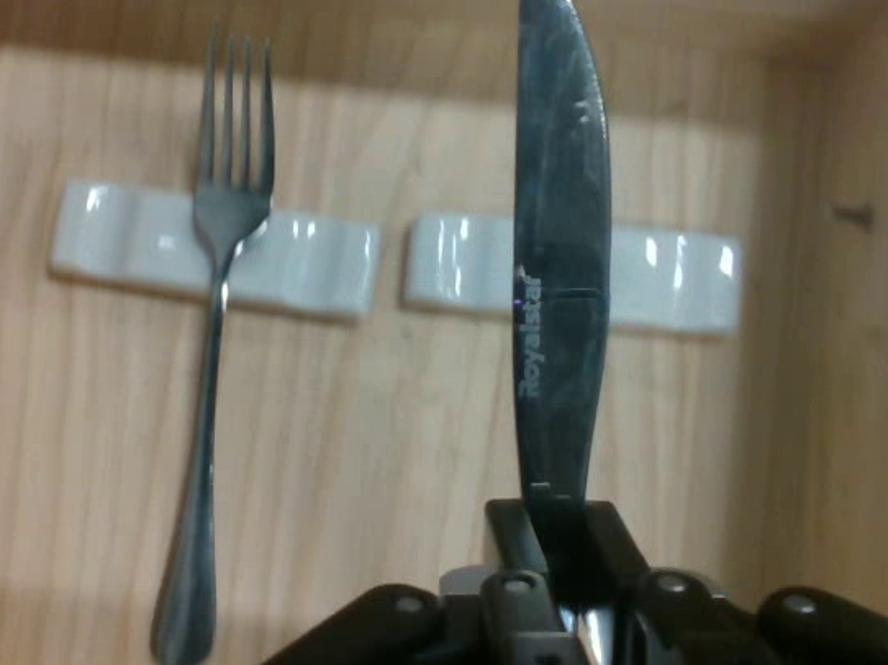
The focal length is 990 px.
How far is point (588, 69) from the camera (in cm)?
17.1
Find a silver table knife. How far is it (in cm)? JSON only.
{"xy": [557, 262], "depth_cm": 17.5}
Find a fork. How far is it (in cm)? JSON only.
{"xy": [215, 364], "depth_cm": 35.5}
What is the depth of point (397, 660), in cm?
12.4
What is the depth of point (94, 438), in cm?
35.5
